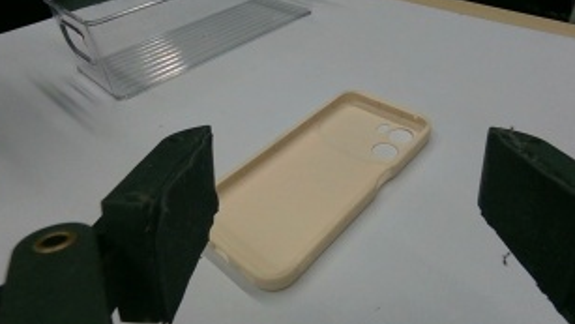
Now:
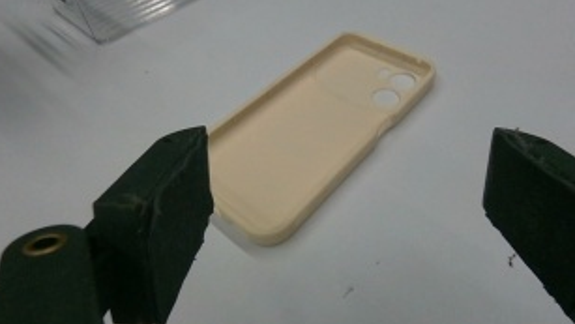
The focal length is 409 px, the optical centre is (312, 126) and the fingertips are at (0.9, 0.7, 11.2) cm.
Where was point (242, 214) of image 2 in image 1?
[248, 260]
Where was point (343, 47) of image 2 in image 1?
[345, 104]
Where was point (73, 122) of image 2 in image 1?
[90, 168]
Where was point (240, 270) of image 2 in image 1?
[245, 314]
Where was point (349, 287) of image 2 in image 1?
out of view
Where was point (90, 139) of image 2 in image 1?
[106, 187]
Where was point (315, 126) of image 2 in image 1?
[318, 177]
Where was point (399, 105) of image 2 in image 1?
[398, 158]
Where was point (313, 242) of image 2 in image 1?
[316, 288]
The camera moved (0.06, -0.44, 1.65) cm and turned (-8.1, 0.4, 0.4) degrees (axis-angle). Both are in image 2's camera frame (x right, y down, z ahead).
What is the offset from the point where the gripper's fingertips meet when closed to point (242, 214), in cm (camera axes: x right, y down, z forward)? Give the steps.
Same point in image 1: (248, 260)
Lens distortion: small
Without the rotation = (248, 260) rotated by (8.1, -0.4, -0.4) degrees = (248, 199)
Parallax in y = 199 − 214 = -15 px
Pixels from centre = 199 − 126 = 73 px
Depth = (focal length × move down − pixels from centre × move ahead) / parallax = (409 × (-0.44) − 73 × 1.65) / (-15) = (-179.96 − 120.45) / (-15) = -300.41 / (-15) = 20.0 cm
Right of the camera = (x − centre x) × depth / focal length = (242 − 312) × 20.0 / 409 = -3.4 cm
Down from the camera = (y − centre y) × depth / focal length = (214 − 126) × 20.0 / 409 = 4.3 cm
From the fingertips = (right, down, depth) − fingertips = (-3.4, 4.3, 20.0) − (0.9, 0.7, 11.2) = (-4.3, 3.6, 8.8) cm
Is that point where the fingertips would close? no
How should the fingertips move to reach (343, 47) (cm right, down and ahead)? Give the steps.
Same point in image 1: (345, 104)
Lens distortion: small
Without the rotation = (345, 104) rotated by (8.1, -0.4, -0.4) degrees = (342, 45)
Parallax in y = 45 − 47 = -2 px, too small to triangulate
Depth ≈ 30.7 cm
Right of the camera = (x − centre x) × depth / focal length = (343 − 312) × 30.7 / 409 = 2.3 cm
Down from the camera = (y − centre y) × depth / focal length = (47 − 126) × 30.7 / 409 = -5.9 cm
From the fingertips = (right, down, depth) − fingertips = (2.3, -5.9, 30.7) − (0.9, 0.7, 11.2) = (1.4, -6.6, 19.5) cm
Is that point where the fingertips would close? no
